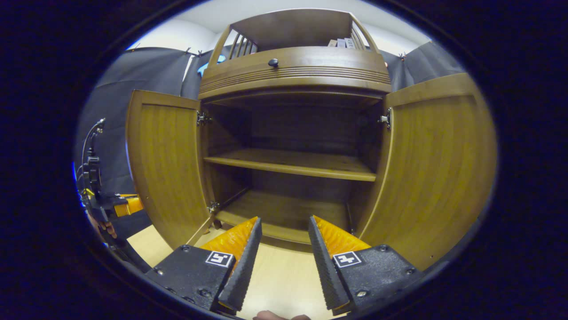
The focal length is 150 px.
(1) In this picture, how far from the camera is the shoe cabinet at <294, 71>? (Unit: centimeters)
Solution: 26.0 cm
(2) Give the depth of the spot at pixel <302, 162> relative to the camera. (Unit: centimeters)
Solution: 39.9 cm
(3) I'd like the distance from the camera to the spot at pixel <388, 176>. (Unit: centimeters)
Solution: 24.4 cm
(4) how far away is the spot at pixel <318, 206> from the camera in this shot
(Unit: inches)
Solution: 24.9 in
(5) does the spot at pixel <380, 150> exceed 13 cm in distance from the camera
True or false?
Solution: true
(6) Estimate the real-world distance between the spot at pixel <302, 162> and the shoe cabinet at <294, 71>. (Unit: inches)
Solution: 10.8 in
